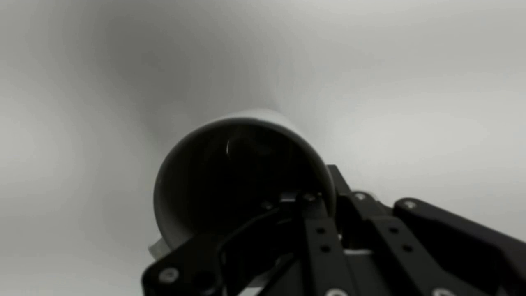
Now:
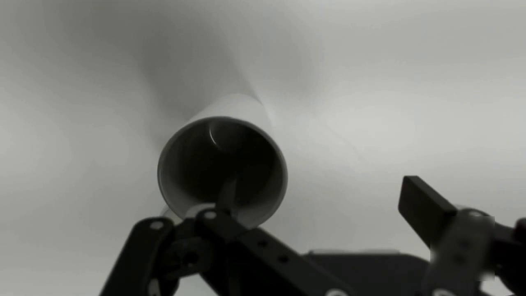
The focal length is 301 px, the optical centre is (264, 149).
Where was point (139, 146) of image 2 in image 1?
hidden
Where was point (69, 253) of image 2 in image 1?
out of view
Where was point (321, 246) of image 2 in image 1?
out of view
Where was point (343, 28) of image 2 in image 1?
[412, 119]
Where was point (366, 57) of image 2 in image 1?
[438, 146]
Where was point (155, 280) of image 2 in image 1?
on the gripper
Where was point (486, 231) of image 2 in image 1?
on the gripper
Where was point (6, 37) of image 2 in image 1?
[96, 136]
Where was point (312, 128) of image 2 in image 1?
hidden
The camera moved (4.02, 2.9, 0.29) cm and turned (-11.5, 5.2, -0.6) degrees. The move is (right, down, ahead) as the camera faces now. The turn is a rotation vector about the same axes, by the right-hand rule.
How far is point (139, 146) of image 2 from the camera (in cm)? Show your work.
Match in image 1: hidden, so can't triangulate
Depth ~ 31.8 cm
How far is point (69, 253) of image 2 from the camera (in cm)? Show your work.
Match in image 1: out of view, so can't triangulate
Depth ~ 36.3 cm
